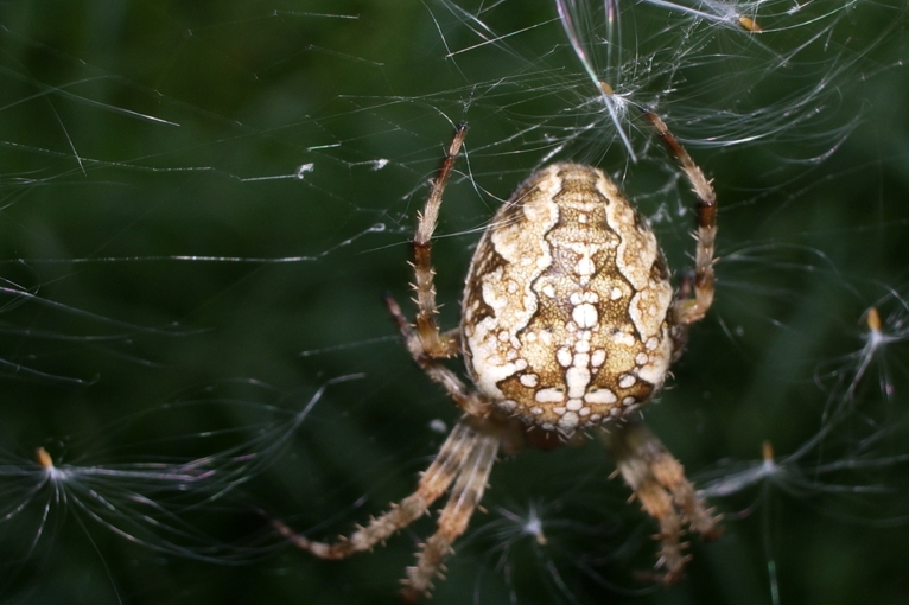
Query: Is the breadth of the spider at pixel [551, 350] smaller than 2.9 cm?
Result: yep
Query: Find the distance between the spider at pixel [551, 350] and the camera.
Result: 47 mm
